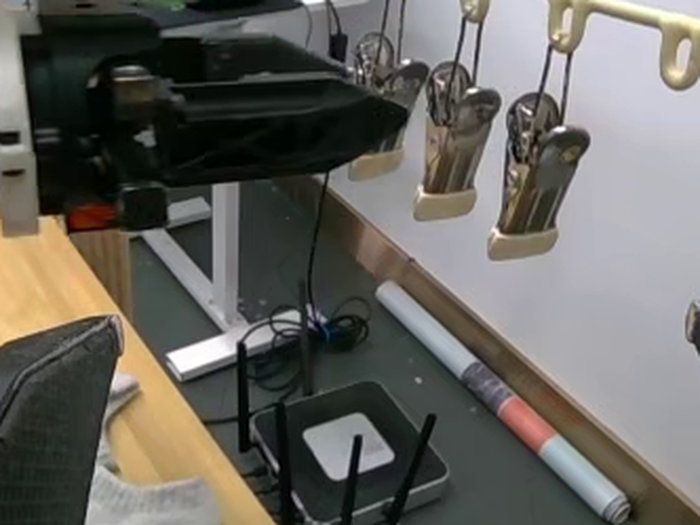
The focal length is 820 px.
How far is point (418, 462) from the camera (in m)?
1.057
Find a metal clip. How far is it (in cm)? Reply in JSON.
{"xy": [542, 152], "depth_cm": 24.2}
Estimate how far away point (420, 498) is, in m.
1.144
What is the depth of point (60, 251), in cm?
55.5
